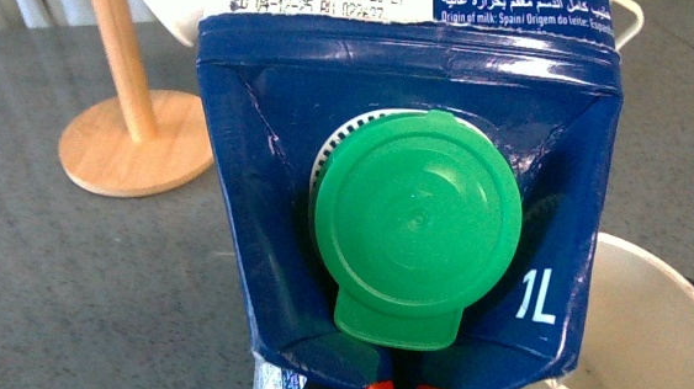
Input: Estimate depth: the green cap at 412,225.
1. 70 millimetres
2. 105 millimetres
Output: 1
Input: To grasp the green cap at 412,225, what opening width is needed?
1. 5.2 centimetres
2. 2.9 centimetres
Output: 2
